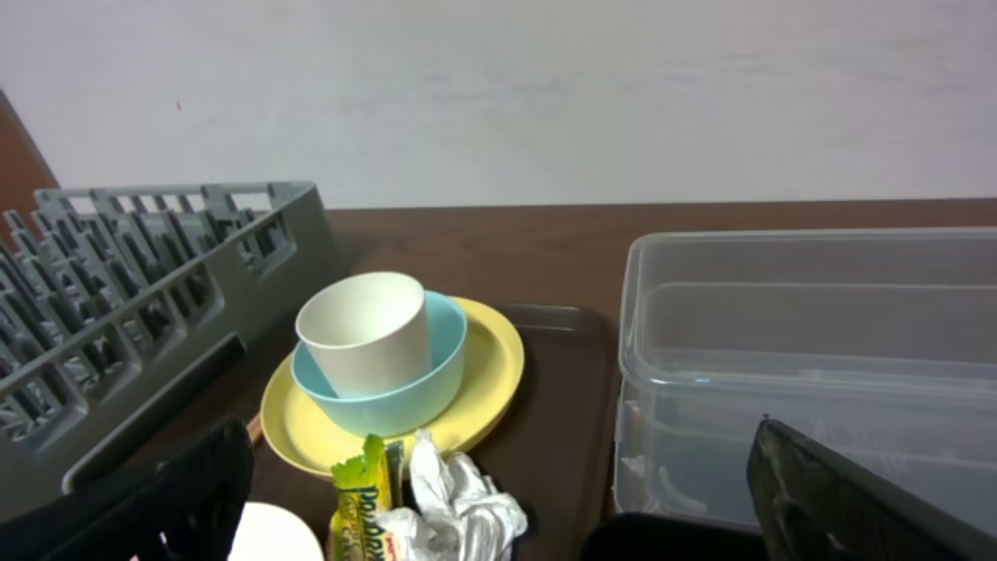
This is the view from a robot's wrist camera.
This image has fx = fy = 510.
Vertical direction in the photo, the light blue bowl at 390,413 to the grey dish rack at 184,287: up.
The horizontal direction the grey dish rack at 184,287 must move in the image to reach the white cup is right.
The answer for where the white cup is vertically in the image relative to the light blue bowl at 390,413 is up.
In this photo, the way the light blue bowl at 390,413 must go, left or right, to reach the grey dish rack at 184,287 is left.
